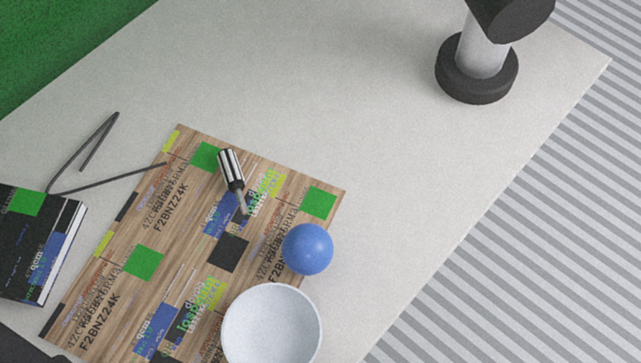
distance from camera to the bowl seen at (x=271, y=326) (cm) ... 76.1
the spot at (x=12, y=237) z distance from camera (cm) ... 80.1
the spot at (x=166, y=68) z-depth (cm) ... 94.9
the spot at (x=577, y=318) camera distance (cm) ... 146.6
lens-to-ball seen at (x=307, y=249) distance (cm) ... 74.2
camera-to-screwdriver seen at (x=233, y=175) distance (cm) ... 83.4
